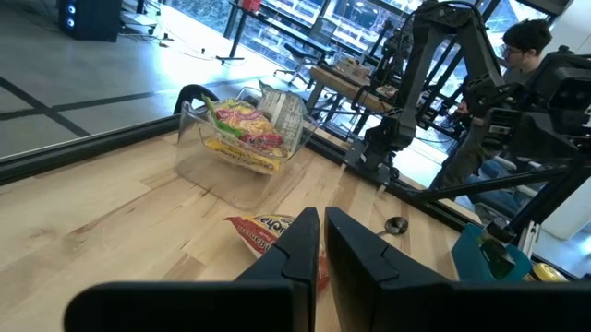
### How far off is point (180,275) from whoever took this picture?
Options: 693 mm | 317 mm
317 mm

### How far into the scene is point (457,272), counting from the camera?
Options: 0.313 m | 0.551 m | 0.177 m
0.551 m

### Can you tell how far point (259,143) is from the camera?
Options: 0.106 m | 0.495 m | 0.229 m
0.495 m

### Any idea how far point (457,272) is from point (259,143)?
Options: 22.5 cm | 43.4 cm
43.4 cm

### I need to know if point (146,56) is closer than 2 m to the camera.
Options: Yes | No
No

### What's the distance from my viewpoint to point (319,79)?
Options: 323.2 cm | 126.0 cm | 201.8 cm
201.8 cm

